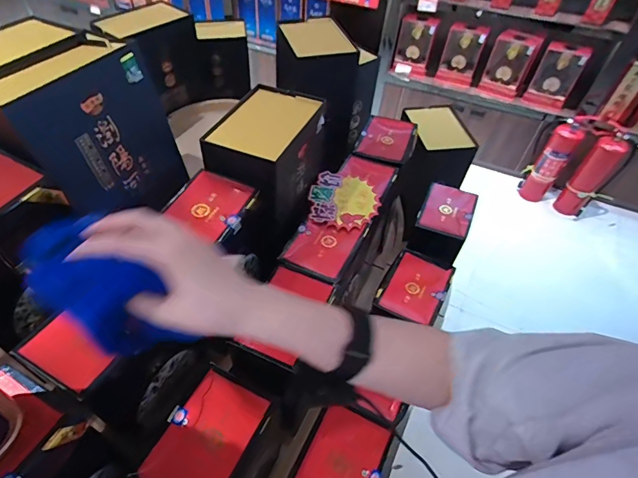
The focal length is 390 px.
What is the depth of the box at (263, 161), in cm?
64.0
